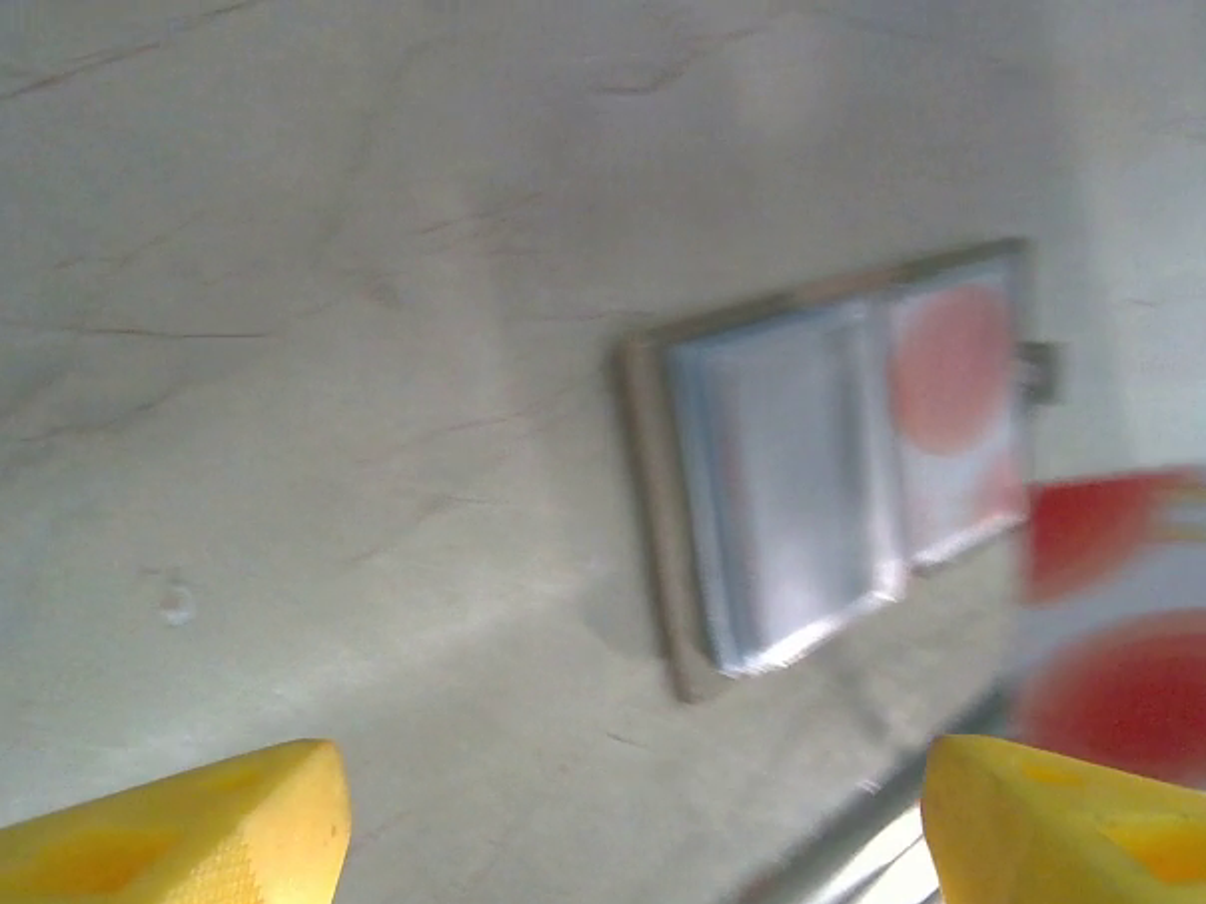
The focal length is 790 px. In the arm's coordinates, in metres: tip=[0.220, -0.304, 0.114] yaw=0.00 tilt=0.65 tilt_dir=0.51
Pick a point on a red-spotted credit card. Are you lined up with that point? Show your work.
Red-spotted credit card: at (951, 370)
Spot straight below the gripper: (386, 586)
Error right in the image ≈ 0.172 m
Error up in the image ≈ 0.045 m
Image right, in the arm's axes = (cos(yaw), sin(yaw)) = (cos(0.00), sin(0.00)) = (1.000, 0.000)
Image up, in the arm's axes = (-sin(yaw), cos(yaw)) = (0.000, 1.000)
Move = error right × image right + error up × image up = 0.172 × (1.000, 0.000) + 0.045 × (0.000, 1.000) = (0.172, 0.045) m
New position = tip + move = (0.220, -0.304) + (0.172, 0.045) = (0.392, -0.259) m
Length of the move = √(0.172² + 0.045²) = 0.178 m
Lined up (within 0.02 m)? 0.178 ≥ 0.02, so no
